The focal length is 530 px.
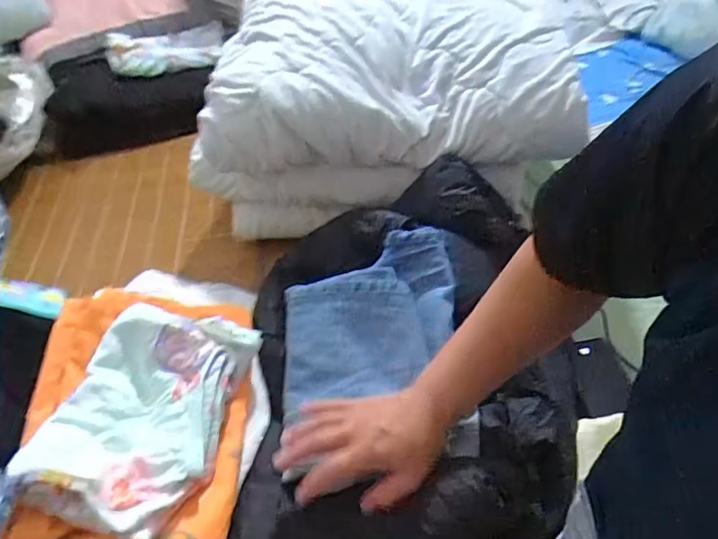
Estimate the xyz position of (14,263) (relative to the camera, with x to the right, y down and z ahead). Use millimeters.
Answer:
(-627, -10, 980)

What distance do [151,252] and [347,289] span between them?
0.60m

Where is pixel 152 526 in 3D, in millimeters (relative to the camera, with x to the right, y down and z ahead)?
(-173, 216, 445)

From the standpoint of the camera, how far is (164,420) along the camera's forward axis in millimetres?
521

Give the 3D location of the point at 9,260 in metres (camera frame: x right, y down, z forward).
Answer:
(-0.633, -0.015, 0.977)

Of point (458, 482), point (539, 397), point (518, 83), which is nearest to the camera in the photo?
point (458, 482)

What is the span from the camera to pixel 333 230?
66.8cm

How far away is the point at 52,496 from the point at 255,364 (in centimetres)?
22.7

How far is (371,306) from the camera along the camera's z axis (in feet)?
1.88

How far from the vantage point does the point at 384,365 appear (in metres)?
0.55

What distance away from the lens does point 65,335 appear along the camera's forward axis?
566 millimetres

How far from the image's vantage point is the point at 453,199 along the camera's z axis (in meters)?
0.66

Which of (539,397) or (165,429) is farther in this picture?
(539,397)

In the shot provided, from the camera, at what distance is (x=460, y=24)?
2.509 feet

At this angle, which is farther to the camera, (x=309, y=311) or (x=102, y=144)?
(x=102, y=144)

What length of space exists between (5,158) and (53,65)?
11.90 inches

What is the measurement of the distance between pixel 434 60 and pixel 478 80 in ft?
0.26

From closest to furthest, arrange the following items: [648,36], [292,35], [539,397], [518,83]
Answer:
[539,397]
[518,83]
[292,35]
[648,36]

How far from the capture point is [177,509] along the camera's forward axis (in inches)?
18.37

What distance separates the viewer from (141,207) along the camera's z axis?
3.287 feet

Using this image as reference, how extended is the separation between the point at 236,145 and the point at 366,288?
0.29m

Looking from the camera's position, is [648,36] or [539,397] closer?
[539,397]

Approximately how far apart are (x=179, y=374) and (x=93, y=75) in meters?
0.92
